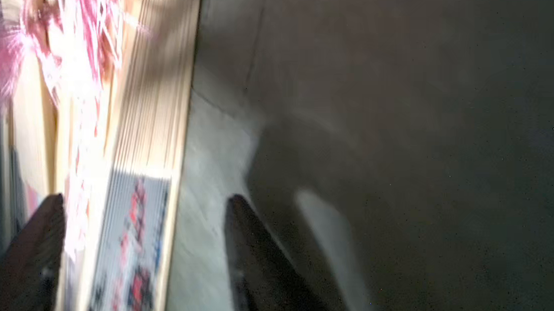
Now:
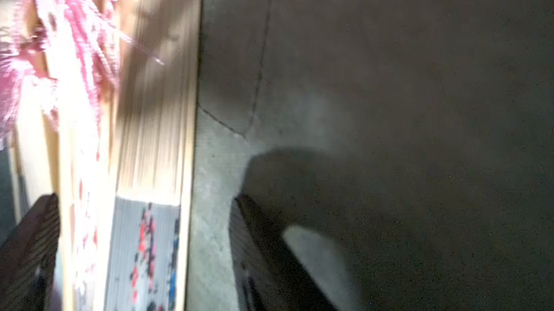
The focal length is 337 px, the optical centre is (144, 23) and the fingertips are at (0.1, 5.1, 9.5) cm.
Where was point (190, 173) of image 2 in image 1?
[181, 150]
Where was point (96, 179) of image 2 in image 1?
[93, 153]
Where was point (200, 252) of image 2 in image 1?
[187, 221]
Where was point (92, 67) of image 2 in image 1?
[97, 46]
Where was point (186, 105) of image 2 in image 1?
[182, 87]
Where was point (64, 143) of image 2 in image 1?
[64, 118]
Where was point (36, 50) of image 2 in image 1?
[42, 28]
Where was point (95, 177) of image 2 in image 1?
[92, 151]
